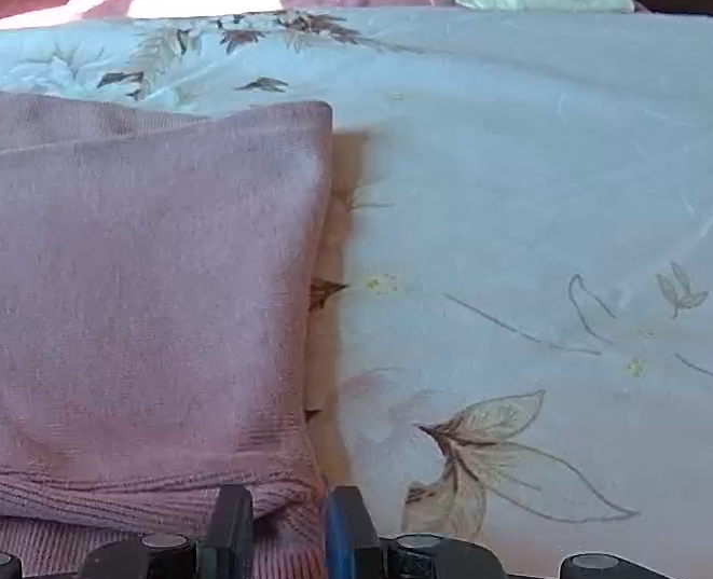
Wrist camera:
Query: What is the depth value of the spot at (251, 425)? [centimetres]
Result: ~19.1cm
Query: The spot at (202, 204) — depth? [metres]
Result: ~0.273m
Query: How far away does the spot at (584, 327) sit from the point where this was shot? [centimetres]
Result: ~23.2cm
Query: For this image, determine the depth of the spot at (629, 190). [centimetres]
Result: ~29.1cm
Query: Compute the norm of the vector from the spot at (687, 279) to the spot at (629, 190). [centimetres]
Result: ~5.3cm
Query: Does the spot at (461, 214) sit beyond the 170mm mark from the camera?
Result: Yes
